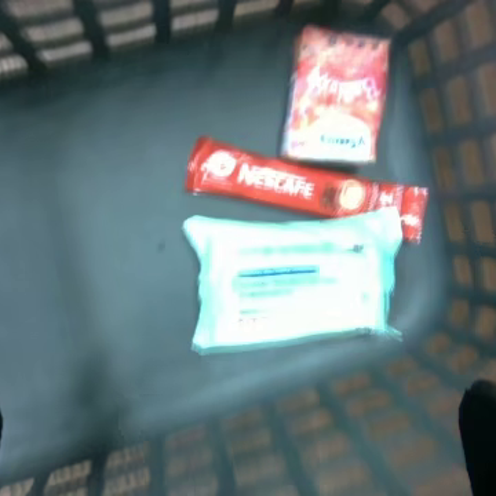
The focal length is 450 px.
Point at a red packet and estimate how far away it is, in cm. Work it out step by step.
Location: (339, 76)
Edge pixels: (327, 161), (347, 34)
Size in pixels = sqrt((347 - 327)**2 + (161 - 34)**2) = 129 px
Actual size ~ 7.6 cm
Depth = focal length * actual size / size in pixels = 450 * 7.6 / 129 = 26.5 cm
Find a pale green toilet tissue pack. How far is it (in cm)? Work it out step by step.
Location: (296, 276)
Edge pixels: (199, 285), (392, 269)
Size in pixels = sqrt((392 - 199)**2 + (285 - 269)**2) = 194 px
Actual size ~ 12.7 cm
Depth = focal length * actual size / size in pixels = 450 * 12.7 / 194 = 29.5 cm
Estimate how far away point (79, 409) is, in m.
0.281
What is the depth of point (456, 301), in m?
0.288
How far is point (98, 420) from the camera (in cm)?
28.3
